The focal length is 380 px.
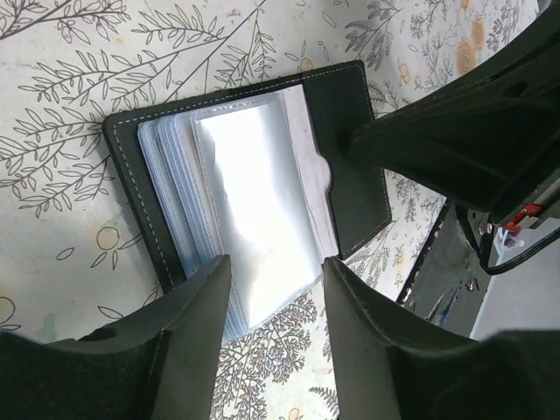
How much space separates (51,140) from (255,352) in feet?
0.42

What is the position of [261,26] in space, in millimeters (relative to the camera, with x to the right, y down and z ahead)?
(-9, -88, 180)

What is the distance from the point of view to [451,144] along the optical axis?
0.607 feet

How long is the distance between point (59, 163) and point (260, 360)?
4.98 inches

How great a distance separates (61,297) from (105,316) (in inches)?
0.67

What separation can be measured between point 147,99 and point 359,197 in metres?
0.13

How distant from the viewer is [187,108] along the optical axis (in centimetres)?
15.3

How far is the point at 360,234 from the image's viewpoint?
0.743ft

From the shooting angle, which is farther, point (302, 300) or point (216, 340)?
point (302, 300)

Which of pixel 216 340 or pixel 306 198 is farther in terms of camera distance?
pixel 306 198

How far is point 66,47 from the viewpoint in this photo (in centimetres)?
12.6

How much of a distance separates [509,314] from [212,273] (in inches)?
16.94

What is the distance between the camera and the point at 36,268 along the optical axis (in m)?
0.12

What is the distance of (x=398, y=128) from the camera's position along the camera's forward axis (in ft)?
0.61

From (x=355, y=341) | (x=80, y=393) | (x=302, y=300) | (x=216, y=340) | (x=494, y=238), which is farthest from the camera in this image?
(x=494, y=238)

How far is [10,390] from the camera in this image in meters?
0.03

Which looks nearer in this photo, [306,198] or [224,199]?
[224,199]

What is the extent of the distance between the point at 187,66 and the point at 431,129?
0.384 feet

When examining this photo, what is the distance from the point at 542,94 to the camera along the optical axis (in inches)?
6.08

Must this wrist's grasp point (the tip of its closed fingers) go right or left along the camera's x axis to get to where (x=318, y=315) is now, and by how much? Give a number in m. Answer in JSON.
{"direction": "right", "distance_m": 0.023}

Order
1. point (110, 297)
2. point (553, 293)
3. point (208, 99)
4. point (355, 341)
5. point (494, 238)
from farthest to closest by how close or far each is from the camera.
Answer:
point (553, 293), point (494, 238), point (208, 99), point (110, 297), point (355, 341)

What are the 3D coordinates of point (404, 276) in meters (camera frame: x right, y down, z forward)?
(0.091, 0.048, 0.273)

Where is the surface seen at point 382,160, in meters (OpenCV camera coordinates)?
(0.055, -0.027, 0.203)

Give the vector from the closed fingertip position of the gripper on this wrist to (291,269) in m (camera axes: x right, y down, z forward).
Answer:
(0.007, 0.008, 0.031)

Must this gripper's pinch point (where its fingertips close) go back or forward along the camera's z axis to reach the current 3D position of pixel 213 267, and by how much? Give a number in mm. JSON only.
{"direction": "back", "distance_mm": 25}

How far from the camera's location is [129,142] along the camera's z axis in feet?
0.43

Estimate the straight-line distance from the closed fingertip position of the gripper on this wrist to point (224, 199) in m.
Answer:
0.03
